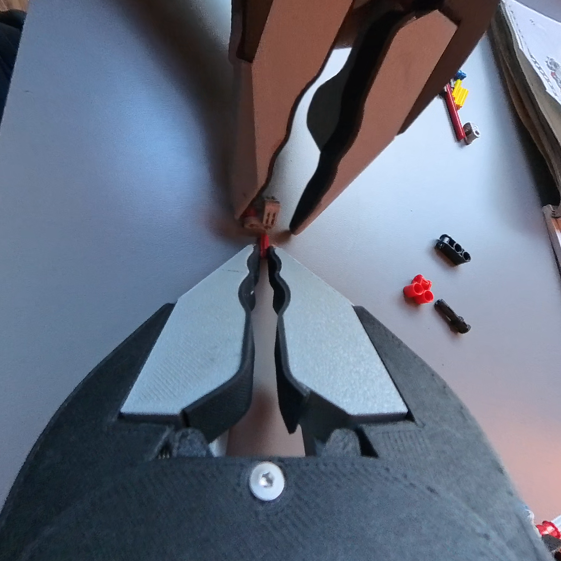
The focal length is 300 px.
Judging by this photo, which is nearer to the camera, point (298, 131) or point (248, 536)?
point (248, 536)

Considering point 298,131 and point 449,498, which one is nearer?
point 449,498

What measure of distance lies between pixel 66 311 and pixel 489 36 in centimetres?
42.3

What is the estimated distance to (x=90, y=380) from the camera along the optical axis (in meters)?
0.07

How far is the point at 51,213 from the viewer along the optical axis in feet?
0.40

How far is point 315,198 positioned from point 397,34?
0.07 metres

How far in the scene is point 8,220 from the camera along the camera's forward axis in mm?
116

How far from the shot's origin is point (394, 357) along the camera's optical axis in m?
0.08

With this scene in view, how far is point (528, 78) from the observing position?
0.27 meters

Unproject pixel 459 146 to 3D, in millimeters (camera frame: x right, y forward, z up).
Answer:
(139, 238, 104)

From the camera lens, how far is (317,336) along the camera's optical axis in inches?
3.35

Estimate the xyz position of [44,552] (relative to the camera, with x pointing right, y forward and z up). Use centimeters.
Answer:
(-3.4, 4.1, -3.8)

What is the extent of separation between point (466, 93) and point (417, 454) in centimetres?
29.7

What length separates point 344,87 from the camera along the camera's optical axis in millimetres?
128

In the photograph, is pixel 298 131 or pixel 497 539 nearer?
pixel 497 539

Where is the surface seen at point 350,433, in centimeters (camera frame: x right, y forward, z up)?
(1.4, 6.1, -3.1)

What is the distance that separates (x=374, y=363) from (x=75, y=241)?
0.420 ft

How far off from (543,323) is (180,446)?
10.39 inches

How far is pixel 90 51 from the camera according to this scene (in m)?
0.15

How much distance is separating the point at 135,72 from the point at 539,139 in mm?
317

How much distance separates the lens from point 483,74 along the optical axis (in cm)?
27.5
